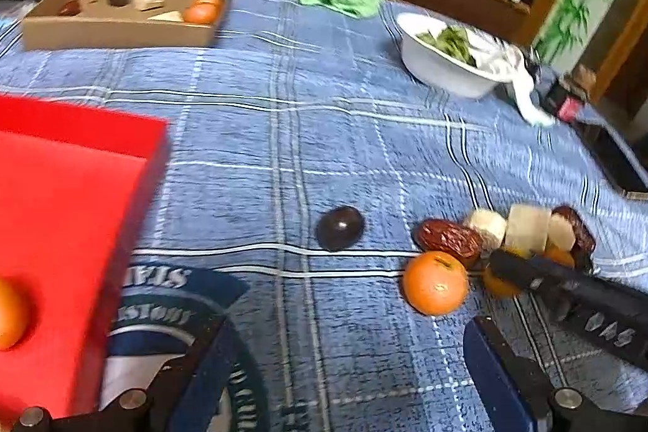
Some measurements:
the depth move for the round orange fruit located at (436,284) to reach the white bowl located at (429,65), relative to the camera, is farther
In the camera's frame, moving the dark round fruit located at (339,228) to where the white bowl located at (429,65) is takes 0.09 m right, 0.17 m up and 0.17 m forward.
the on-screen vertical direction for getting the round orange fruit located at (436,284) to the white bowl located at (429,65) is up
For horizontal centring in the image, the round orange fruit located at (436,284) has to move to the left.
